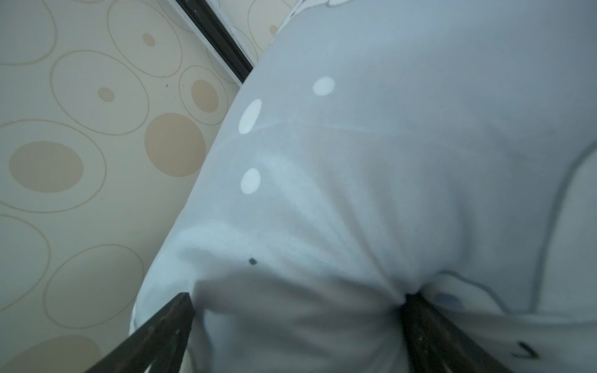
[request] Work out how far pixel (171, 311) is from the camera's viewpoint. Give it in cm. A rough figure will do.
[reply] 8 centimeters, roughly.
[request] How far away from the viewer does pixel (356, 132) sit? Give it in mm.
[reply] Looks like 81 millimeters.
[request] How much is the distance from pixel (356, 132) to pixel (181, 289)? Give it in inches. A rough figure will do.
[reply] The distance is about 4 inches.
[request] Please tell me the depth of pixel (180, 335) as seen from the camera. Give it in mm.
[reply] That's 86 millimeters.
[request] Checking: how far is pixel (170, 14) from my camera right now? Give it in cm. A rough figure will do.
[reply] Its depth is about 35 centimeters.
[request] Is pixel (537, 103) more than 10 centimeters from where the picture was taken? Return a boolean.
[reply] False
